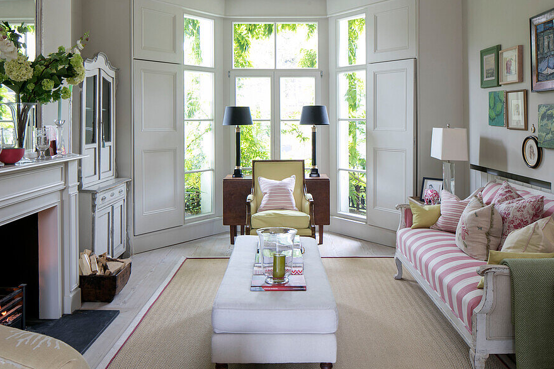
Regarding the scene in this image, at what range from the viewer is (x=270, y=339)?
8.42 ft

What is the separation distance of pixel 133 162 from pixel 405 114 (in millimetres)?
2942

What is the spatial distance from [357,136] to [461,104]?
1.34 metres

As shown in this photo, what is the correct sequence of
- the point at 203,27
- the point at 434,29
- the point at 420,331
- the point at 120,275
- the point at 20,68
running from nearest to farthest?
the point at 20,68
the point at 420,331
the point at 120,275
the point at 434,29
the point at 203,27

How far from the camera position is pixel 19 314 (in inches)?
121

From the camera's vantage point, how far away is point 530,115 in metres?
3.85

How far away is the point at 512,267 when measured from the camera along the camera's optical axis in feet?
8.19

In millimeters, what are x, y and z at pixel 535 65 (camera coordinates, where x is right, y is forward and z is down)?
(1846, 3692, -854)

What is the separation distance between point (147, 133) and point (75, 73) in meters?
2.49

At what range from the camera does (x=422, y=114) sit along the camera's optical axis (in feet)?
17.8

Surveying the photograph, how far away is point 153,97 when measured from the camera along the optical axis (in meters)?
5.66

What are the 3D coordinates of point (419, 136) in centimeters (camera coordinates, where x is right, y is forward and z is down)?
(150, 546, -51)

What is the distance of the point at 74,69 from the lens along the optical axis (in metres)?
3.12

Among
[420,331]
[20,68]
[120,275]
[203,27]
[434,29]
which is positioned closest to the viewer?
[20,68]

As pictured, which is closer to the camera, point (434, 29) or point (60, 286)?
point (60, 286)

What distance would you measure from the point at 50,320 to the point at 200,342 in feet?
3.66

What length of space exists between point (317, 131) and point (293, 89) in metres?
0.62

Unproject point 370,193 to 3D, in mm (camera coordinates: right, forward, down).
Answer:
(1093, 6048, 103)

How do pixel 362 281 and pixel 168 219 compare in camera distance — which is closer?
pixel 362 281

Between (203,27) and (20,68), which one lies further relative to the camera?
(203,27)

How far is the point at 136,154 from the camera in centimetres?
551

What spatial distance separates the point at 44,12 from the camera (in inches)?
137

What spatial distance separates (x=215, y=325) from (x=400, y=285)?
2.28 metres
